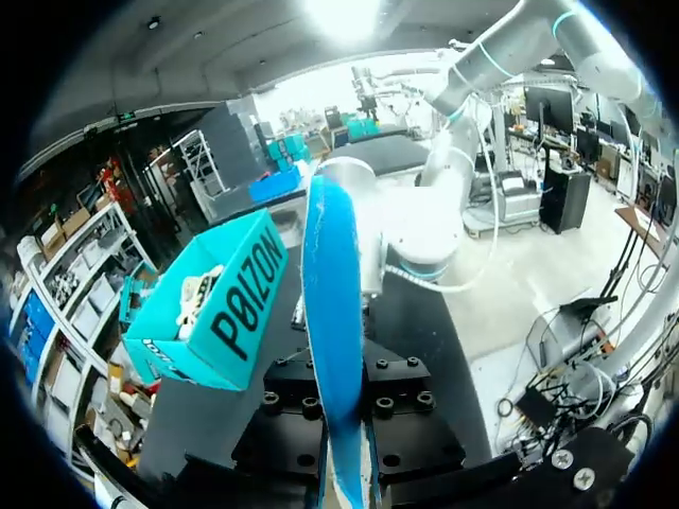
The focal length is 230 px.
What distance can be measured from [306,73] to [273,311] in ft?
16.697

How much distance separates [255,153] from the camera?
4.927 feet

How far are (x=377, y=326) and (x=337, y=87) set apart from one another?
16.464ft

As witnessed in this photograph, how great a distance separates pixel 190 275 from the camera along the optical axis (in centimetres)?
53.8

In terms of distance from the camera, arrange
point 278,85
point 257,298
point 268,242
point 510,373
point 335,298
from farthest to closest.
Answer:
point 278,85 > point 510,373 > point 268,242 > point 257,298 > point 335,298

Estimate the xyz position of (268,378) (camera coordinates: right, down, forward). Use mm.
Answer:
(-30, 46, 76)

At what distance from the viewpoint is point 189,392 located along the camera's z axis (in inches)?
12.96

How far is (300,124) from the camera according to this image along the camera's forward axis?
414.1 centimetres

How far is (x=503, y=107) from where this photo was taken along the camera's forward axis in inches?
44.07

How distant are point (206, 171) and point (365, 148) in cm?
331.5

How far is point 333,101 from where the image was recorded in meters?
3.862

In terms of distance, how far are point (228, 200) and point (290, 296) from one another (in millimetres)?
1339

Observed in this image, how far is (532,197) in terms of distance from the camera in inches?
51.21

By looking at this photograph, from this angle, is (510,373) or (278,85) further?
(278,85)

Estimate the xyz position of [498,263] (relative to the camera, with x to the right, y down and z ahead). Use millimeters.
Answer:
(1060, 22, 1299)

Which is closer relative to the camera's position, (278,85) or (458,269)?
(458,269)

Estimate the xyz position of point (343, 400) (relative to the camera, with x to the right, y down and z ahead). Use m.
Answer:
(-0.001, 0.050, 0.069)

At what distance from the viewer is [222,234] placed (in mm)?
589

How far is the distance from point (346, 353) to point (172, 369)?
46.7cm

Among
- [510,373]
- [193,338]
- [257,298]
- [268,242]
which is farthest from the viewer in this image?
[510,373]

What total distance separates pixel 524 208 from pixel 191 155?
197.84 inches

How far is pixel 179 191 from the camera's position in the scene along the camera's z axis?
3515 mm

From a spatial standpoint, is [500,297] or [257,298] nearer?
[257,298]
